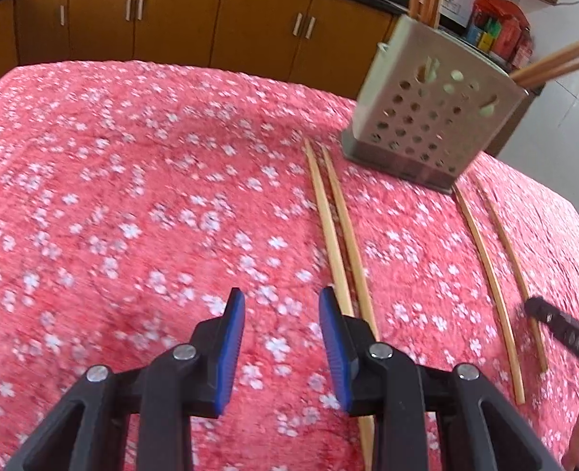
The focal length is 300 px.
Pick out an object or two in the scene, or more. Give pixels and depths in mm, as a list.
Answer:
- perforated grey holder [423,123]: 217 mm
- red flowered tablecloth [92,224]: 149 mm

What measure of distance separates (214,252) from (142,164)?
91 millimetres

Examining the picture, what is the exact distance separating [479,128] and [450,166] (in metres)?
0.050

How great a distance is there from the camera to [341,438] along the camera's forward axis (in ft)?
0.383

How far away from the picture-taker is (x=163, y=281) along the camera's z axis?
0.144 m

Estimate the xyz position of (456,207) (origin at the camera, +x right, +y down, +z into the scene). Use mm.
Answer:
(170, -27, 265)

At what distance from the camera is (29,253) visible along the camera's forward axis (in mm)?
123

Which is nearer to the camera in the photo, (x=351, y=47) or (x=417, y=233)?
(x=417, y=233)

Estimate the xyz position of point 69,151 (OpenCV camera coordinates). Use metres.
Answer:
(-0.173, -0.065, 0.177)

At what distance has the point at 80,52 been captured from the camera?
3.026 ft

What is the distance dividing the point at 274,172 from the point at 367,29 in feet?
4.006

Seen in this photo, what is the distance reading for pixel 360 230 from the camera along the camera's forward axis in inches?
8.07

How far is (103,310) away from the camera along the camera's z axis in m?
0.123

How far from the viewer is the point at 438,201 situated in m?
0.262

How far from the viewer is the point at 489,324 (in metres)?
0.183

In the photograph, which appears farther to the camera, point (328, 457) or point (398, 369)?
point (328, 457)

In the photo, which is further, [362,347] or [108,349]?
[108,349]

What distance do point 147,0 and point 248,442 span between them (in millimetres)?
1393
